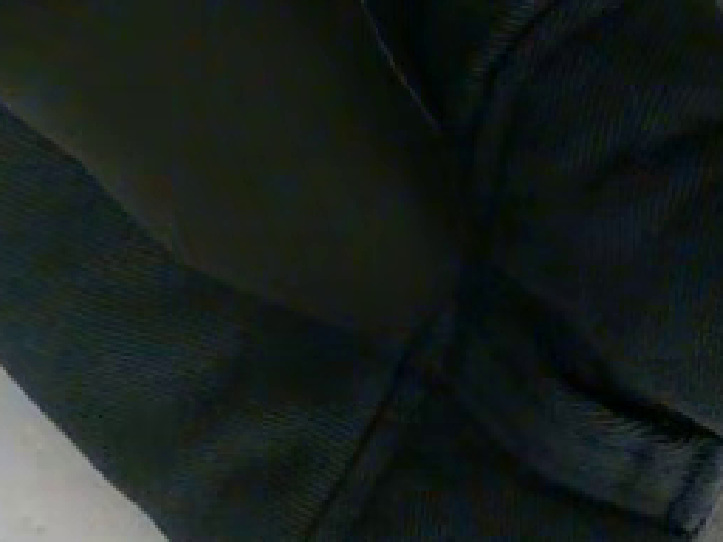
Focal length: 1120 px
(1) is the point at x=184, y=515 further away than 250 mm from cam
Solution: No
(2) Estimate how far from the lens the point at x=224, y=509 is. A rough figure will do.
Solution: Around 114 mm
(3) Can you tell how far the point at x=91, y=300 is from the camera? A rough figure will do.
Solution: Around 117 mm
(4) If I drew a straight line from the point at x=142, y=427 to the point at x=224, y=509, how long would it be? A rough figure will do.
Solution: Around 12 mm
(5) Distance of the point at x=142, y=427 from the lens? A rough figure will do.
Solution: Around 118 mm
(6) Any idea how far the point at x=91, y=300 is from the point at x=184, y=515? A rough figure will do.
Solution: Around 24 mm
